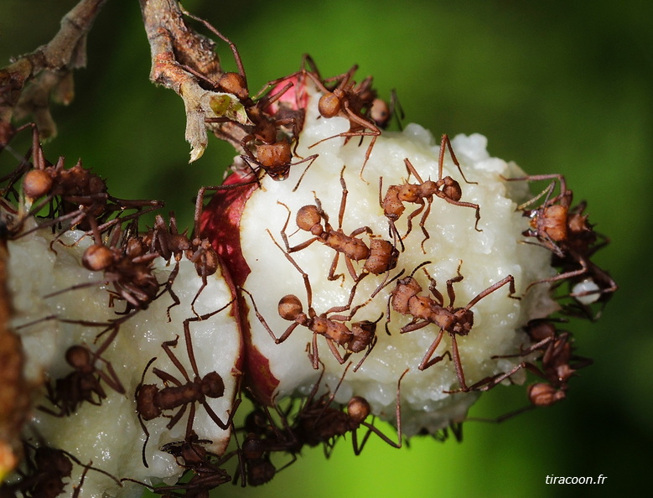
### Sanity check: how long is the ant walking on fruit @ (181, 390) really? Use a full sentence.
Along its longest axis, the ant walking on fruit @ (181, 390) measures 1.2 cm.

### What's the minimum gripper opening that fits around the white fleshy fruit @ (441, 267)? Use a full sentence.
To grasp the white fleshy fruit @ (441, 267), the gripper must open about 2.1 cm.

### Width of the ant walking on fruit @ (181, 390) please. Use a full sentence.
The span of the ant walking on fruit @ (181, 390) from edge to edge is 0.6 cm.

